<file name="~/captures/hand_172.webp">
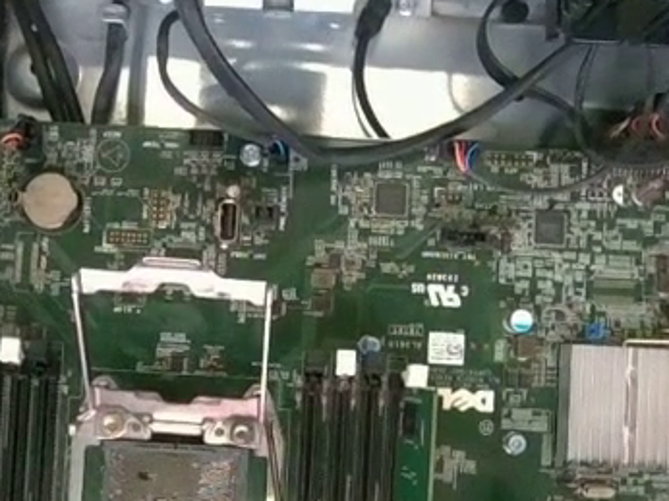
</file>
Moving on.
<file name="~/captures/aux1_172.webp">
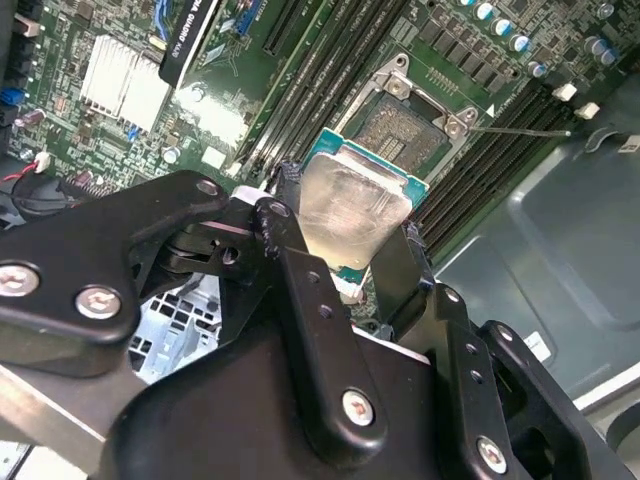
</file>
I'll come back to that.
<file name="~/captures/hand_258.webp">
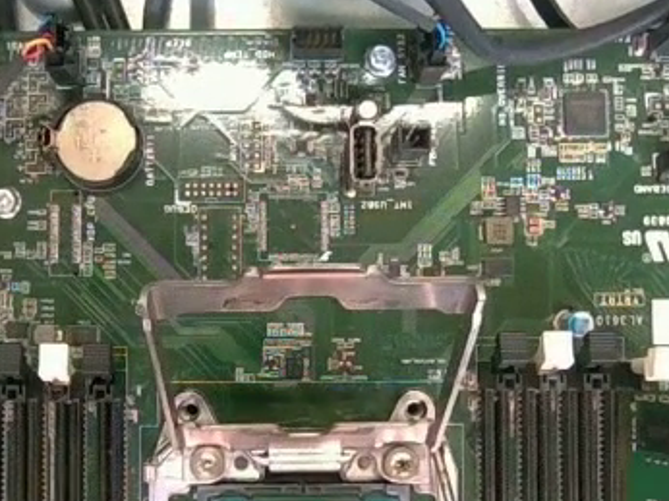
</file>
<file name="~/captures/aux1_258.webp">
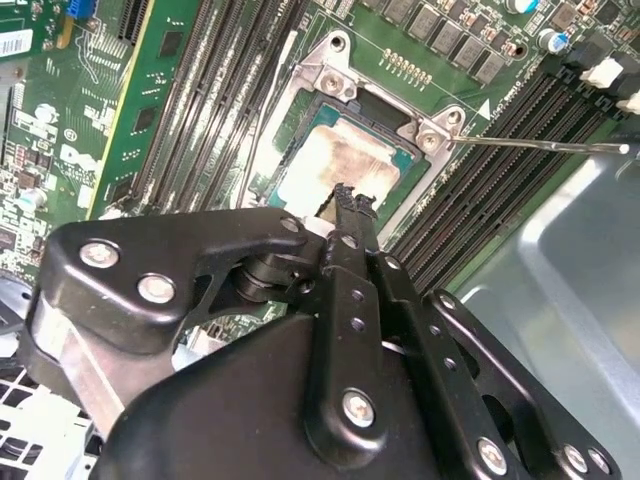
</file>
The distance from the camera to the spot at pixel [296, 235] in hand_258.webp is 19 cm.
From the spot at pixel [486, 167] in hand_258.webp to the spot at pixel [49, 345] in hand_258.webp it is 11 cm.
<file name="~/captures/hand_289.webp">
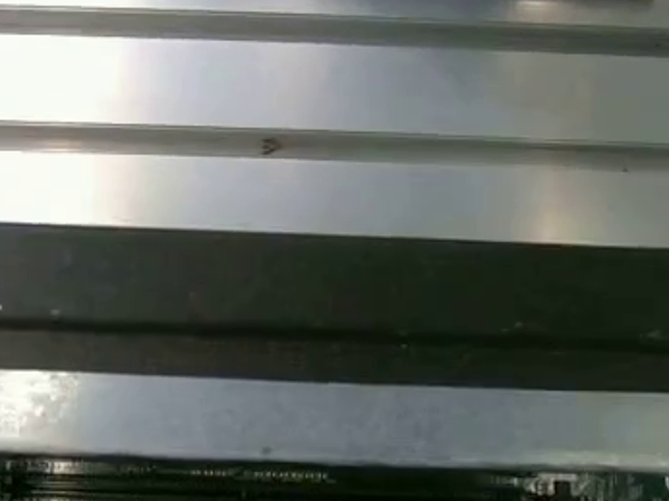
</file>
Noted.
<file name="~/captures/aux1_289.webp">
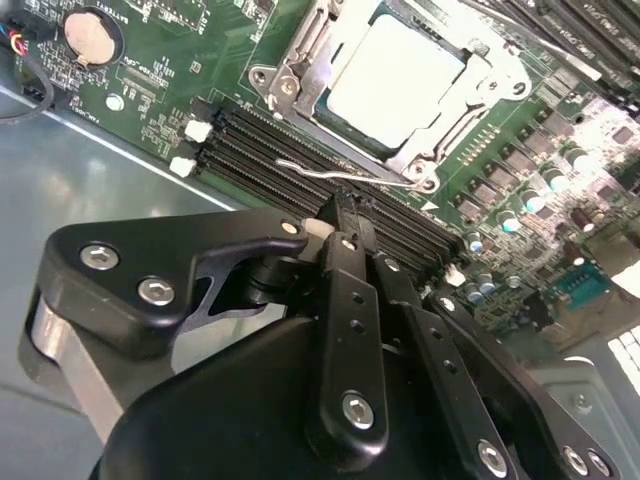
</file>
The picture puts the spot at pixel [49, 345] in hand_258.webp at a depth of 17 cm.
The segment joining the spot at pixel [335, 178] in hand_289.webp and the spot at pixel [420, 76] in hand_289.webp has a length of 4 cm.
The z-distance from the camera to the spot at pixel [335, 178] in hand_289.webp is 25 cm.
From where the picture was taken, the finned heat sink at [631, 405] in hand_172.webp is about 27 cm away.
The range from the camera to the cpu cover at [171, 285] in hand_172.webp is 27 cm.
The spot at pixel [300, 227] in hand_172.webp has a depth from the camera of 28 cm.
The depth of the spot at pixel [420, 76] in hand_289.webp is 26 cm.
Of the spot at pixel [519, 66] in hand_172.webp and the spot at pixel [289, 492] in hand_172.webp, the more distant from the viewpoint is the spot at pixel [519, 66] in hand_172.webp.
